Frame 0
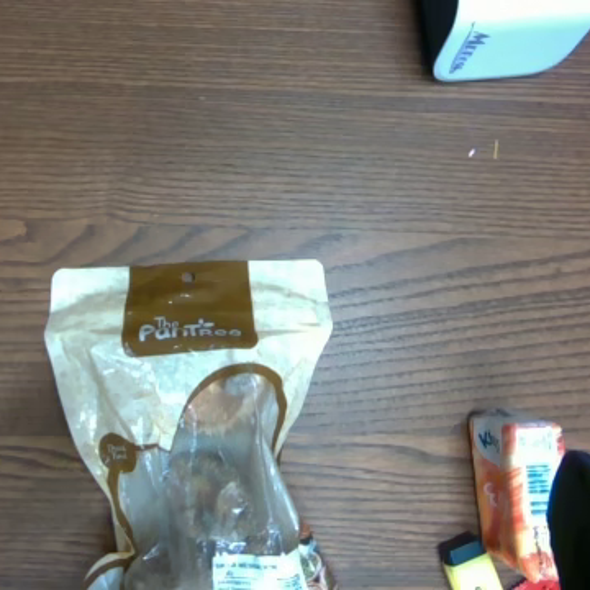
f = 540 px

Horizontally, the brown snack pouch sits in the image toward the left.
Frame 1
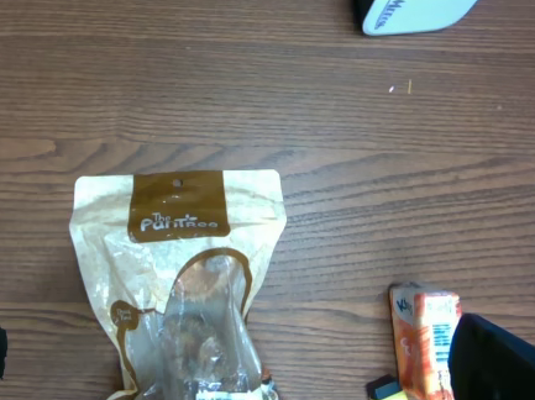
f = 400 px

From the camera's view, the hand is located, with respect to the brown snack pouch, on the right.
